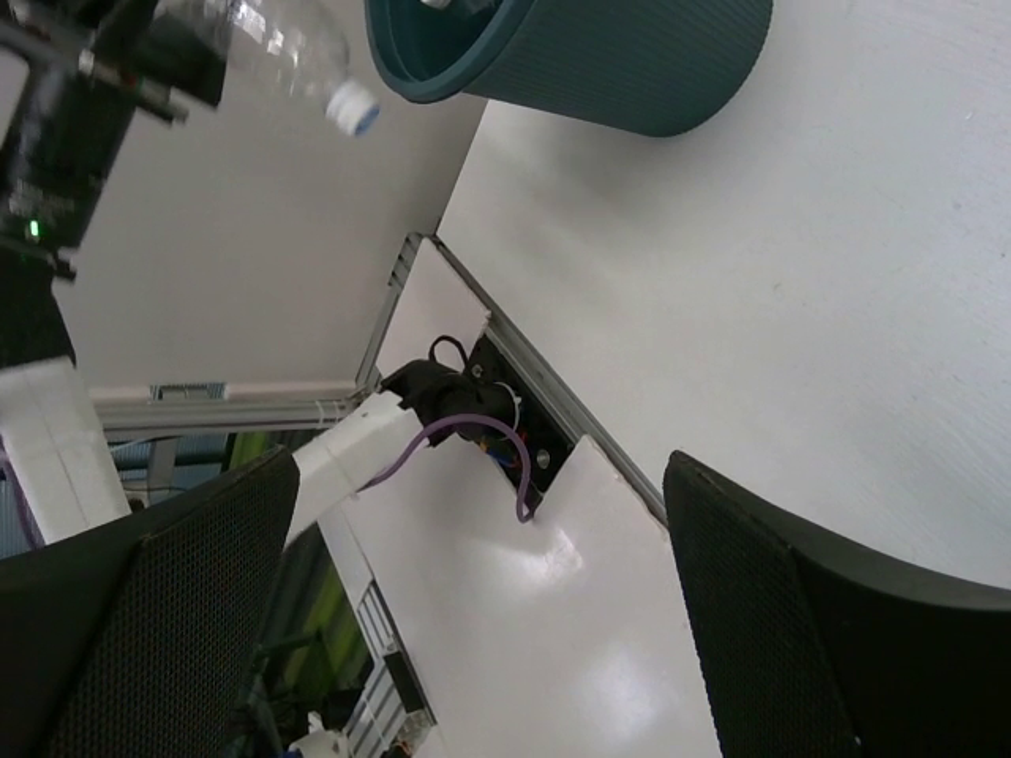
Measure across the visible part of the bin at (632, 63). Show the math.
Real span ≈ 29.0 cm
Edges: (376, 68), (751, 68)
Apparent span = 751 - 376 = 375 px
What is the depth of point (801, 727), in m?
0.080
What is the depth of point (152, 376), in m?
0.816
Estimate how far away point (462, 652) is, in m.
0.799
